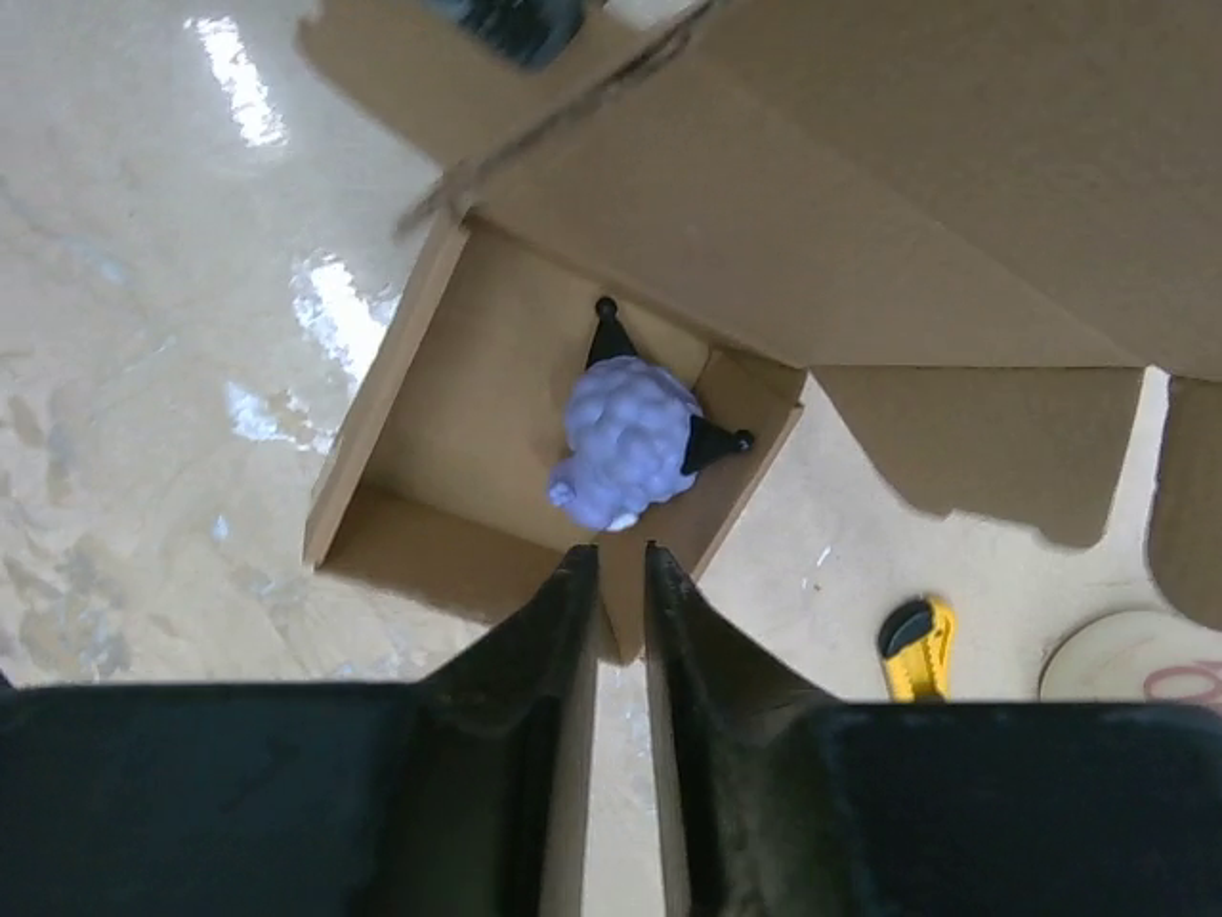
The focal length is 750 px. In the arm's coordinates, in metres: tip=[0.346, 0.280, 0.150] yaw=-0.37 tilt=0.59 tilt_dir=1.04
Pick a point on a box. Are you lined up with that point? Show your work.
Box: at (944, 209)
Where the gripper would land: (590, 439)
Gap right in the picture ≈ 0.042 m
Gap up in the picture ≈ 0.064 m
Picture right, in the arm's axes = (cos(yaw), sin(yaw)) = (cos(-0.37), sin(-0.37)) = (0.932, -0.362)
Picture up, in the arm's axes = (-sin(yaw), cos(yaw)) = (0.362, 0.932)
Move = gap right × picture right + gap up × picture up = 0.042 × (0.932, -0.362) + 0.064 × (0.362, 0.932) = (0.062, 0.044) m
Goal = tip + move = (0.346, 0.280) + (0.062, 0.044) = (0.408, 0.324) m
Length of the move = √(0.062² + 0.044²) = 0.076 m
Lined up (within 0.02 m)? 0.076 ≥ 0.02, so no
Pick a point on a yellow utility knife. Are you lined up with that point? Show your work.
Yellow utility knife: at (919, 631)
Where the gripper would land: (590, 439)
Gap right in the picture ≈ 0.140 m
Gap up in the picture ≈ -0.097 m
Picture right, in the arm's axes = (cos(yaw), sin(yaw)) = (cos(-0.37), sin(-0.37)) = (0.932, -0.362)
Picture up, in the arm's axes = (-sin(yaw), cos(yaw)) = (0.362, 0.932)
Move = gap right × picture right + gap up × picture up = 0.140 × (0.932, -0.362) + (-0.097) × (0.362, 0.932) = (0.095, -0.141) m
Goal = tip + move = (0.346, 0.280) + (0.095, -0.141) = (0.441, 0.139) m
Length of the move = √(0.095² + (-0.141)²) = 0.170 m
Lined up (within 0.02 m)? 0.170 ≥ 0.02, so no
